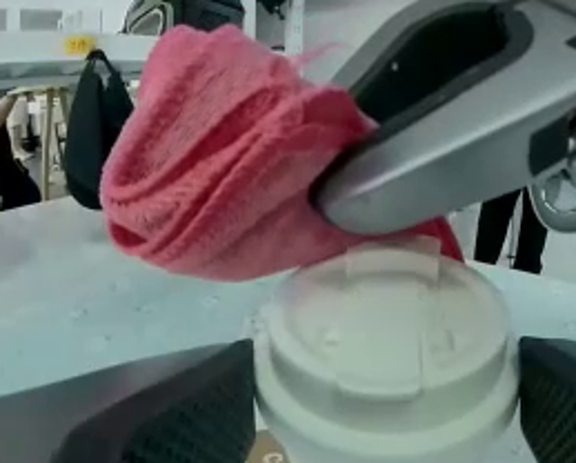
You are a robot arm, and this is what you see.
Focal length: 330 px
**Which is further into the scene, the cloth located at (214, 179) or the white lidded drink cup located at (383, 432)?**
the cloth

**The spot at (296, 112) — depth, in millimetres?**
93 mm

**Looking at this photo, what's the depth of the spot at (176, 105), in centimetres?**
10.6 cm

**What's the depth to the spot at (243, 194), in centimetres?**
10.2 cm

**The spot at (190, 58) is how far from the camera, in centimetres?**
10.4 cm

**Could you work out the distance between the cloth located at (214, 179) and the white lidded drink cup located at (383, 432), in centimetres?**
7.6 cm

